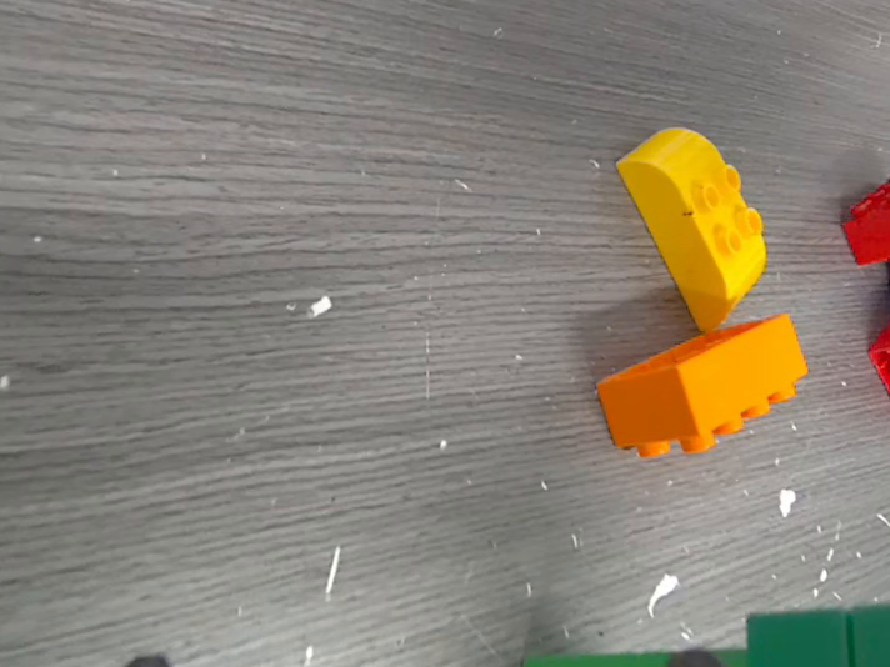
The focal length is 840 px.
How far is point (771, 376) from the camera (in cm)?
25.3
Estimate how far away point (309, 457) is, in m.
0.193
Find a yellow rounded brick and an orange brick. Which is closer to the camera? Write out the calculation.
Yellow rounded brick: pixel (699, 225), depth ≈ 27.4 cm
Orange brick: pixel (699, 381), depth ≈ 23.2 cm
Compare the depths: 23.2 < 27.4
Closer: orange brick
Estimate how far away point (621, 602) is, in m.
0.237
